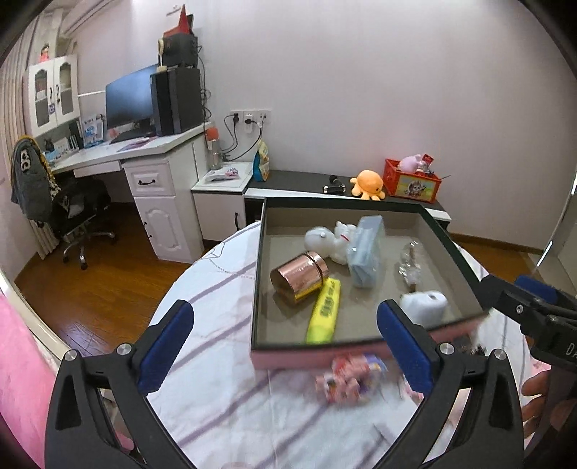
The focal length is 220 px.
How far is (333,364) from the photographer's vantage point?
164 mm

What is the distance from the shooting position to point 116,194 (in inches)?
64.95

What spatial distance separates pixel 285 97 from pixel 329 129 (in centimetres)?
32.1

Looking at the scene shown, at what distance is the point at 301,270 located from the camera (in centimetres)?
23.5

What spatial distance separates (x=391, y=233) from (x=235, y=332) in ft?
0.968

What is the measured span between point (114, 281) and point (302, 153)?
56.49 inches

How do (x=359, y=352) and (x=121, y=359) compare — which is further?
(x=359, y=352)

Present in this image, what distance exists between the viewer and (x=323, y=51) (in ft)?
2.915

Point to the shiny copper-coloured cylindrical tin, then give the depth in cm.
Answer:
(299, 276), 23.1 cm

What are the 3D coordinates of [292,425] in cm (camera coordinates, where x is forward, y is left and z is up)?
(14.2, -0.8, -16.3)

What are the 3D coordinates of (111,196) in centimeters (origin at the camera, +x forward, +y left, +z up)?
(166.2, 167.0, 39.8)

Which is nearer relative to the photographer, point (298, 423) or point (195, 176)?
point (298, 423)

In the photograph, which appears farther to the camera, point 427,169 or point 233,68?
point 427,169

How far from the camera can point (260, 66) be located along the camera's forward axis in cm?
97.8

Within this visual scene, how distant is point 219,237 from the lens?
1.288 m

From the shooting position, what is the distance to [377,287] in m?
0.267

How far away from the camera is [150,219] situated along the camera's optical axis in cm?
105.3

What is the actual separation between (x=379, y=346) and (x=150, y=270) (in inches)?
53.94
